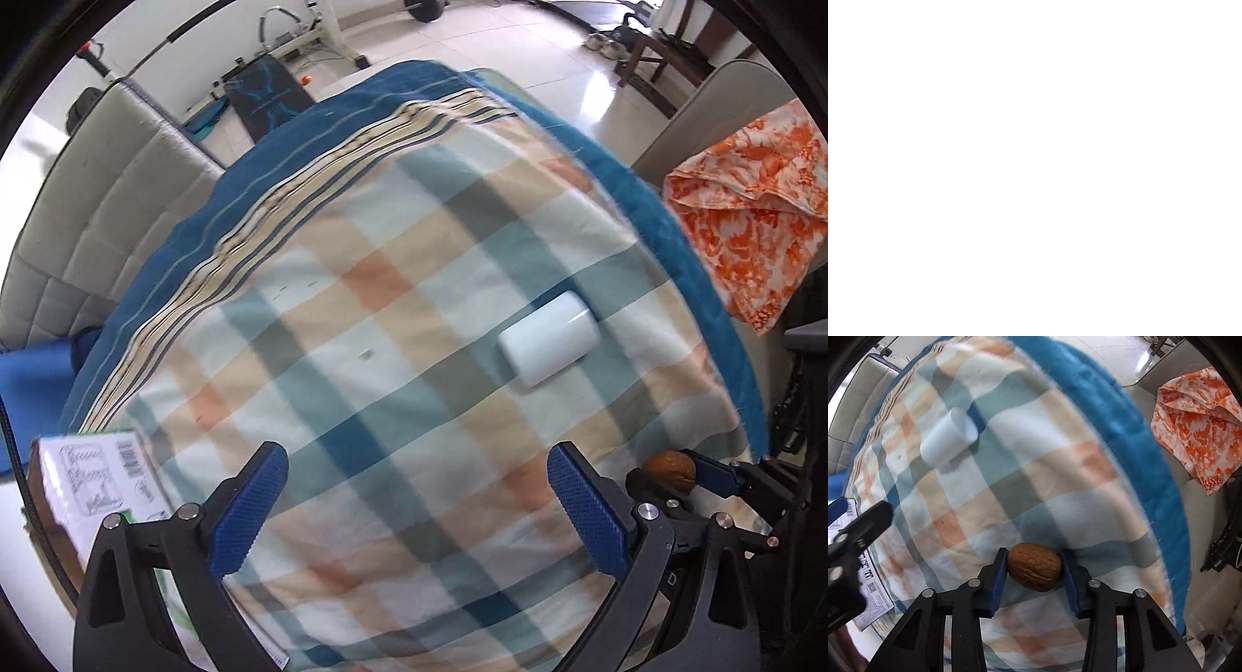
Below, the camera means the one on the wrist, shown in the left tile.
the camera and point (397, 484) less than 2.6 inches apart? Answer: no
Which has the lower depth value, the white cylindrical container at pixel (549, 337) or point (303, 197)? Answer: white cylindrical container at pixel (549, 337)
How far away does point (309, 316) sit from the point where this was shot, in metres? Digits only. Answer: 0.176
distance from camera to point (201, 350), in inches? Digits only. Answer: 7.2
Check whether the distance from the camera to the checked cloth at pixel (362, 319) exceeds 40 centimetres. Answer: no
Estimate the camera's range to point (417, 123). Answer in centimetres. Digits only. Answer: 15.7
